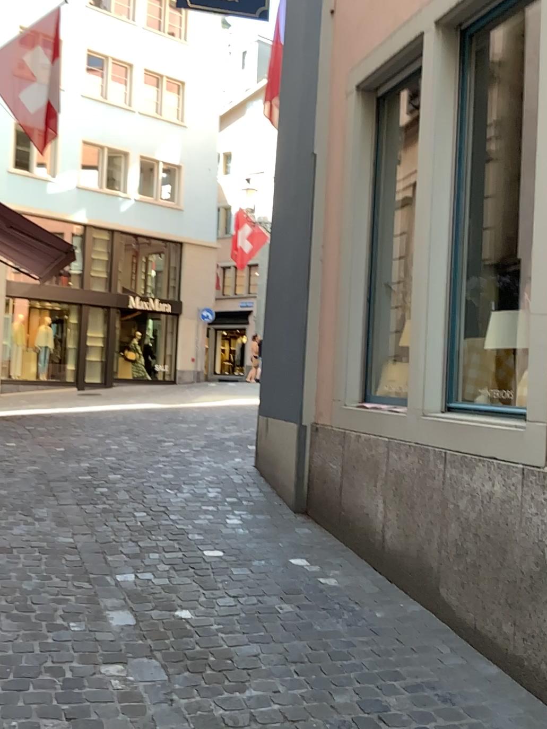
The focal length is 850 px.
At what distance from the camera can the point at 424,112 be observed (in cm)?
445

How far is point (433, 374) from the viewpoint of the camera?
14.4 feet

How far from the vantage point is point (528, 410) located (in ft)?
11.6

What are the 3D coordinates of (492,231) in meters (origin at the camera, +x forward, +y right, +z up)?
(4.60, 1.17, 0.71)

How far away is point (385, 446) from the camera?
4.69m

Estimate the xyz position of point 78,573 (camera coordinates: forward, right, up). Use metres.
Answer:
(4.16, -0.95, -1.03)

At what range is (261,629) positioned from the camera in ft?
12.1

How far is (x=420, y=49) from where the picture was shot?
15.0ft

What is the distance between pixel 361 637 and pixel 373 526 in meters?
1.11

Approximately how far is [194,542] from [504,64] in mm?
3103

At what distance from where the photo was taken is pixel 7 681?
2972 mm

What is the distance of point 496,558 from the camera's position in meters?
3.58

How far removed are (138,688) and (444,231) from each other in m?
2.64

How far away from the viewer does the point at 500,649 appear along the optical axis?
3472 mm

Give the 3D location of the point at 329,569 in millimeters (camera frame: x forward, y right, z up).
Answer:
(4555, 295, -1089)
